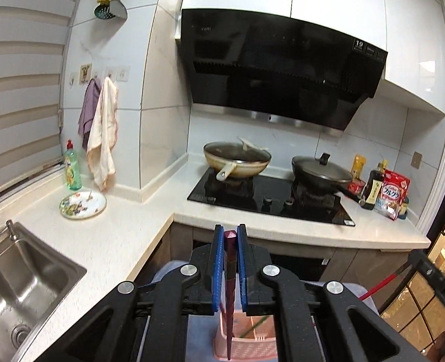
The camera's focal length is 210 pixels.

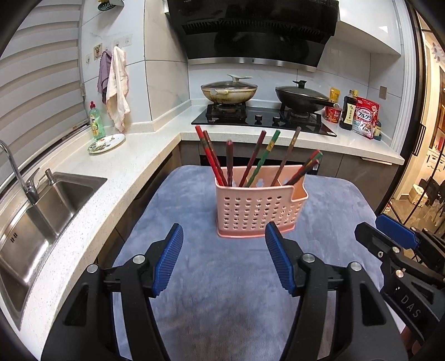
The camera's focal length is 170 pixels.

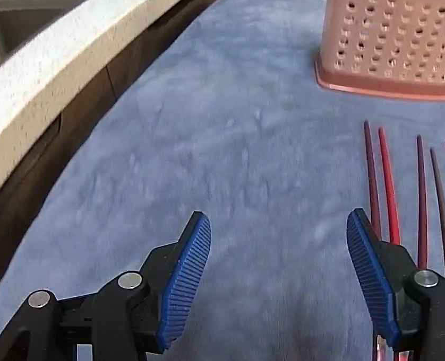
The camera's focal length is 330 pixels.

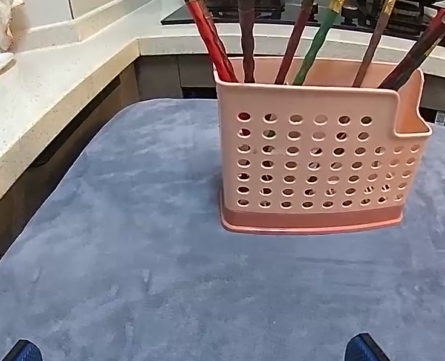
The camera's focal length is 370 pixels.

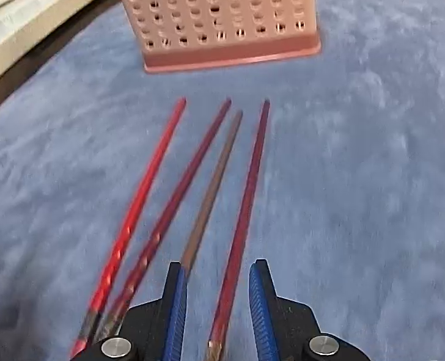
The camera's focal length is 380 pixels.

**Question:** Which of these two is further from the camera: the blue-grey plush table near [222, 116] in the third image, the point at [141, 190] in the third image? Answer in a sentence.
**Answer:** Comparing the point at [141, 190] in the third image and the blue-grey plush table near [222, 116] in the third image, the more distant object is the blue-grey plush table near [222, 116] in the third image.

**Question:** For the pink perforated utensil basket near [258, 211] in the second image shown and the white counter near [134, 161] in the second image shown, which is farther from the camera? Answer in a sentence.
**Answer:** Of the pink perforated utensil basket near [258, 211] in the second image shown and the white counter near [134, 161] in the second image shown, the more distant from the viewpoint is the white counter.

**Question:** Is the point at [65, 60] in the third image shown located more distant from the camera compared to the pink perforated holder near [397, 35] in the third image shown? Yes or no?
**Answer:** Yes

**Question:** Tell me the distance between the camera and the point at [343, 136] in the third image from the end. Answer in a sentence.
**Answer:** Along the camera's viewing axis, the point at [343, 136] in the third image from the end is 297mm out.

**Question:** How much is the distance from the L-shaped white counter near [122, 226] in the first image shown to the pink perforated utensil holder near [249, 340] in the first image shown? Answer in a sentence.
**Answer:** The real-world distance between the L-shaped white counter near [122, 226] in the first image shown and the pink perforated utensil holder near [249, 340] in the first image shown is approximately 527mm.

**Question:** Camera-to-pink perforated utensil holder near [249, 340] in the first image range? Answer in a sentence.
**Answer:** The depth of the pink perforated utensil holder near [249, 340] in the first image is 265mm.

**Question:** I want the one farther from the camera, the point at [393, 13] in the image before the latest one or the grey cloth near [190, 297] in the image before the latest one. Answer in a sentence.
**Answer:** Of the two, the point at [393, 13] in the image before the latest one and the grey cloth near [190, 297] in the image before the latest one, the farther is the point at [393, 13] in the image before the latest one.

